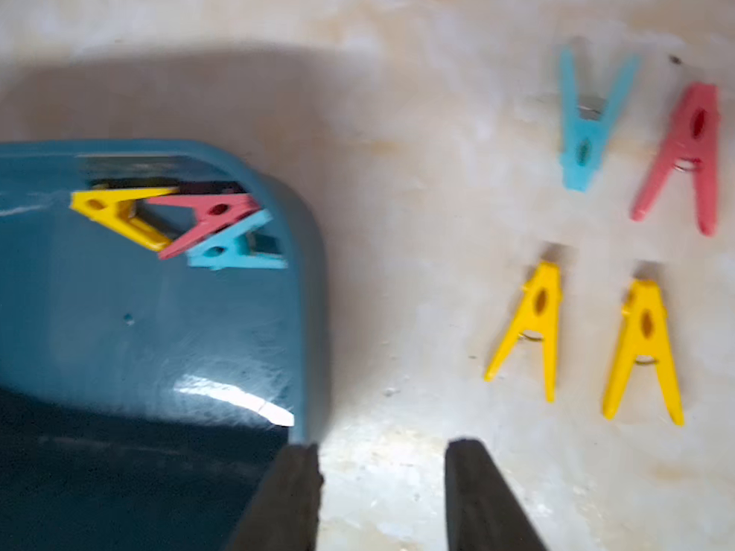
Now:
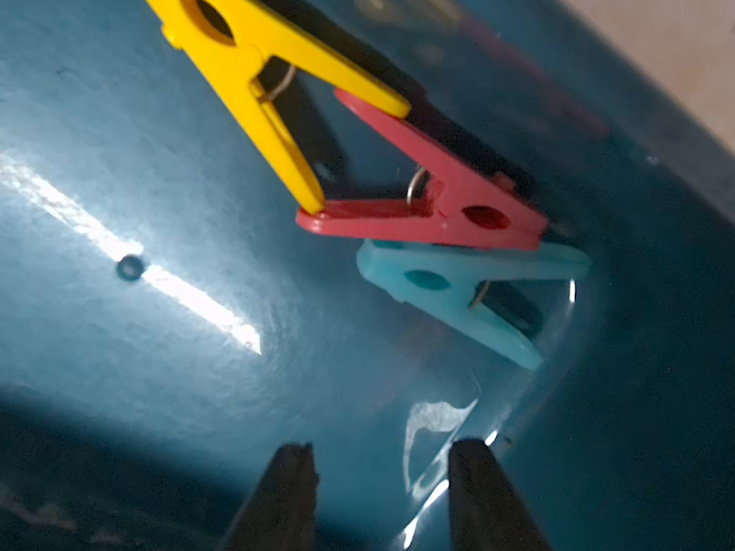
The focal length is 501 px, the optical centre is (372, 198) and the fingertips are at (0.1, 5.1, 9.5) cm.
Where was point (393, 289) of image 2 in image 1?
[212, 264]
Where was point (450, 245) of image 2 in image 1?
[209, 229]
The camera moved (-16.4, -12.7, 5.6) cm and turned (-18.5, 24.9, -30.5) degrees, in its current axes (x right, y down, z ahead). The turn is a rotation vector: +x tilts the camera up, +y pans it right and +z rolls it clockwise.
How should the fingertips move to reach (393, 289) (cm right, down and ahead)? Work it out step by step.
In image 1: (212, 264)
Lens distortion: small
Without the rotation = (212, 264) rotated by (18.5, -24.9, 30.5) degrees = (-60, -95)
Shift in x = -60 - 393 = -453 px
Pixels from centre = -60 - 372 = -432 px
Depth = (focal length * move right - pixels from centre * move ahead) / shift = (501 * (-16.4) - (-432) * 5.6) / (-453) = (-8216.4 - (-2419.2)) / (-453) = -5797.2 / (-453) = 12.8 cm
Right of the camera = (x - centre x) * depth / focal length = (393 - 372) * 12.8 / 501 = 0.5 cm
Down from the camera = (y - centre y) * depth / focal length = (289 - 198) * 12.8 / 501 = 2.3 cm
Offset = (right, down, depth) - fingertips = (0.5, 2.3, 12.8) - (0.1, 5.1, 9.5) = (0.4, -2.8, 3.3) cm
Is that point where the fingertips would close? no
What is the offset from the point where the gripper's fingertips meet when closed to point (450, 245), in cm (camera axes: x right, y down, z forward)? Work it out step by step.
In image 1: (209, 229)
Lens distortion: small
Without the rotation = (209, 229) rotated by (18.5, -24.9, 30.5) degrees = (-46, -143)
Shift in x = -46 - 450 = -496 px
Pixels from centre = -46 - 372 = -418 px
Depth = (focal length * move right - pixels from centre * move ahead) / shift = (501 * (-16.4) - (-418) * 5.6) / (-496) = (-8216.4 - (-2340.8)) / (-496) = -5875.6 / (-496) = 11.8 cm
Right of the camera = (x - centre x) * depth / focal length = (450 - 372) * 11.8 / 501 = 1.8 cm
Down from the camera = (y - centre y) * depth / focal length = (245 - 198) * 11.8 / 501 = 1.1 cm
Offset = (right, down, depth) - fingertips = (1.8, 1.1, 11.8) - (0.1, 5.1, 9.5) = (1.7, -4.0, 2.3) cm
Is that point where the fingertips would close? no
